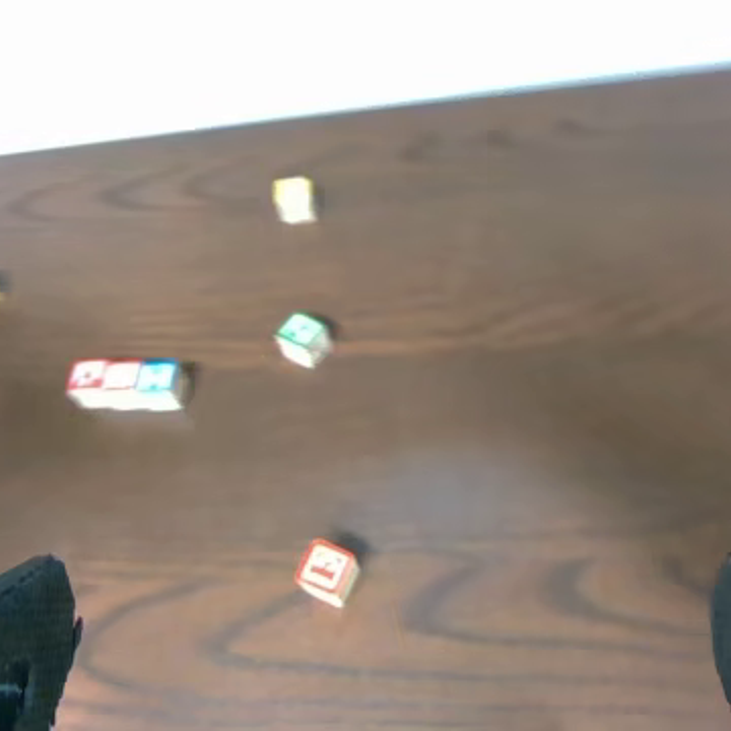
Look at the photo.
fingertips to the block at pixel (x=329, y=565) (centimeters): 35.8
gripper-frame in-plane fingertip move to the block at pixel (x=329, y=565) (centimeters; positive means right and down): [-3.8, 23.3]
